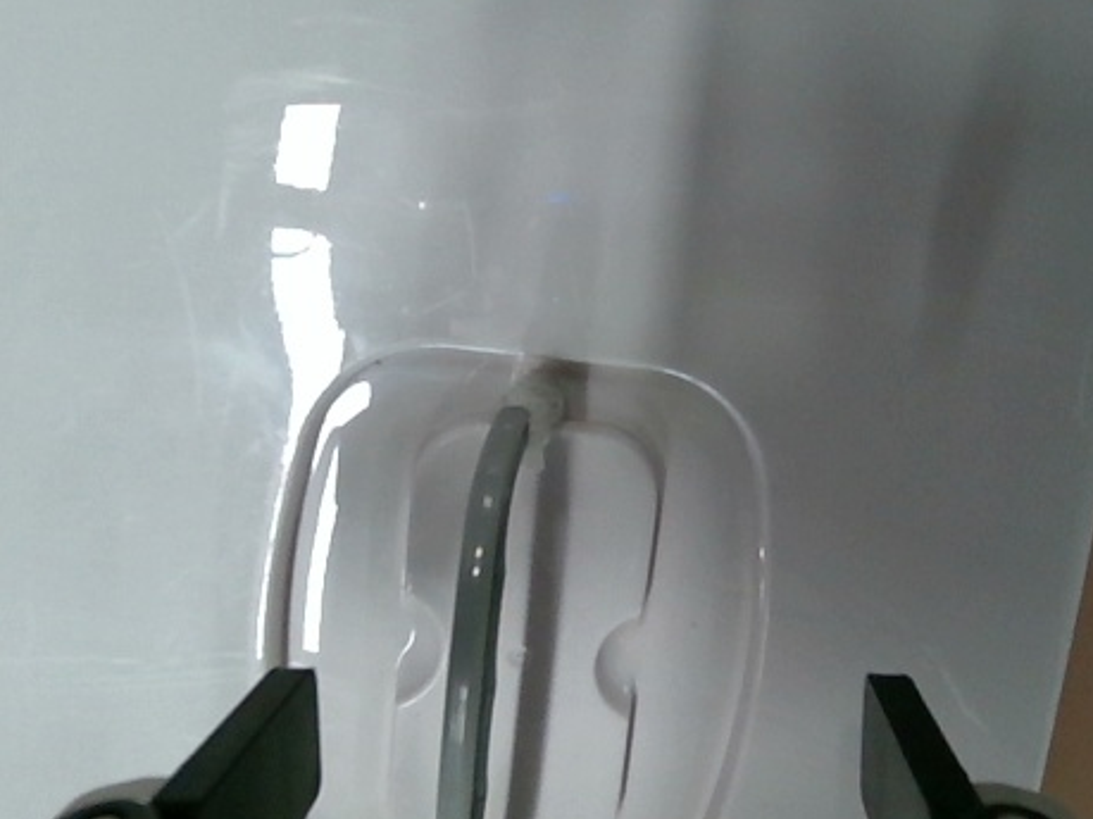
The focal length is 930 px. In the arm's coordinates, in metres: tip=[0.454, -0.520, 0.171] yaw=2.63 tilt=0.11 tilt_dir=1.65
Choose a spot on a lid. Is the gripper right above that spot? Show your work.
Lid: pixel (837, 194)
Spot straight below the gripper: (594, 592)
Error right in the image ≈ 0.056 m
Error up in the image ≈ 0.086 m
Image right, in the arm's axes = (cos(yaw), sin(yaw)) = (cos(2.63), sin(2.63)) = (-0.872, 0.490)
Image up, in the arm's axes = (-sin(yaw), cos(yaw)) = (-0.490, -0.872)
Move = error right × image right + error up × image up = 0.056 × (-0.872, 0.490) + 0.086 × (-0.490, -0.872) = (-0.091, -0.048) m
New position = tip + move = (0.454, -0.520) + (-0.091, -0.048) = (0.363, -0.568) m
Distance to move = √((-0.091)² + (-0.048)²) = 0.103 m
Lined up (within 0.02 m)? 0.103 ≥ 0.02, so no
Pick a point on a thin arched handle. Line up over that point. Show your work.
Thin arched handle: pixel (479, 648)
Spot straight below the gripper: (594, 592)
Error right in the image ≈ -0.025 m
Error up in the image ≈ -0.007 m
Image right, in the arm's axes = (cos(yaw), sin(yaw)) = (cos(2.63), sin(2.63)) = (-0.872, 0.490)
Image up, in the arm's axes = (-sin(yaw), cos(yaw)) = (-0.490, -0.872)
Move = error right × image right + error up × image up = -0.025 × (-0.872, 0.490) + (-0.007) × (-0.490, -0.872) = (0.025, -0.006) m
New position = tip + move = (0.454, -0.520) + (0.025, -0.006) = (0.479, -0.526) m
Distance to move = √(0.025² + (-0.006)²) = 0.026 m
Lined up before the move (within 0.02 m)? 0.026 ≥ 0.02, so no
